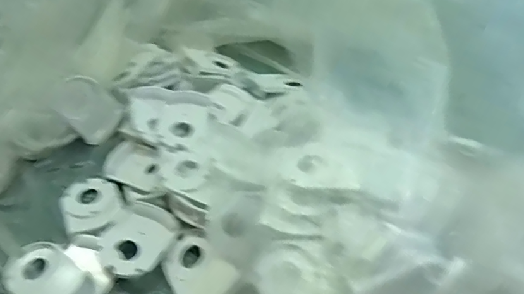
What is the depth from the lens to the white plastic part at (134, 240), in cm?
45.6
